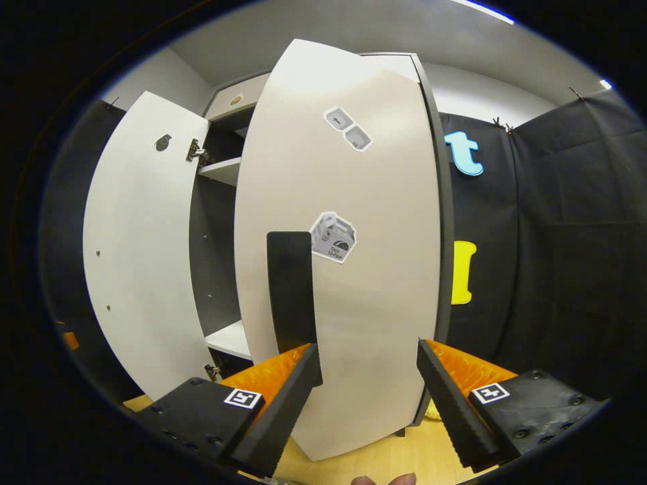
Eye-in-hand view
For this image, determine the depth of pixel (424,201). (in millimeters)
260 millimeters

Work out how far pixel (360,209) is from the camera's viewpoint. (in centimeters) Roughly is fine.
27 centimeters

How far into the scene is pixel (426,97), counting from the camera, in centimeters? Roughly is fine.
26 centimeters

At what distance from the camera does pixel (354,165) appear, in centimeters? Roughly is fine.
27 centimeters

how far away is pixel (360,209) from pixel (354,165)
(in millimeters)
71 millimeters

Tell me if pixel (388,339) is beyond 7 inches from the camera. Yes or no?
yes

